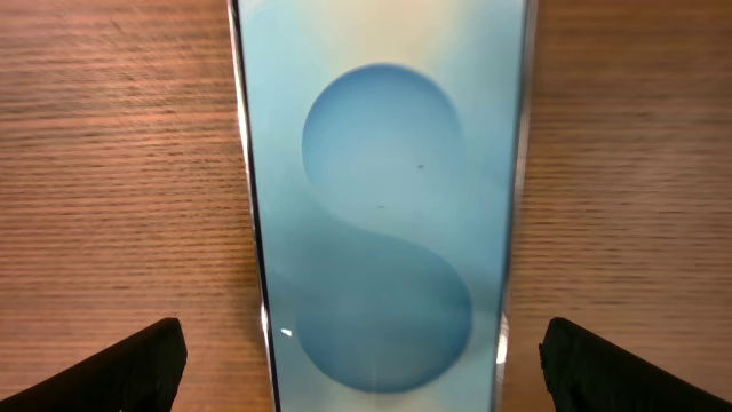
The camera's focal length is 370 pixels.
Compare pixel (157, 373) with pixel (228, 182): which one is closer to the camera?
Pixel (157, 373) is in front.

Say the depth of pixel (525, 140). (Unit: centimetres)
10.2 cm from the camera.

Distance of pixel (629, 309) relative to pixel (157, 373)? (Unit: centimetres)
They're about 13.5 cm apart.

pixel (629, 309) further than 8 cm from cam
yes

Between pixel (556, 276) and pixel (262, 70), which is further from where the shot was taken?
Pixel (556, 276) is deeper.

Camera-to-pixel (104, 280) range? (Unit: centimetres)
Roughly 11.3 cm.

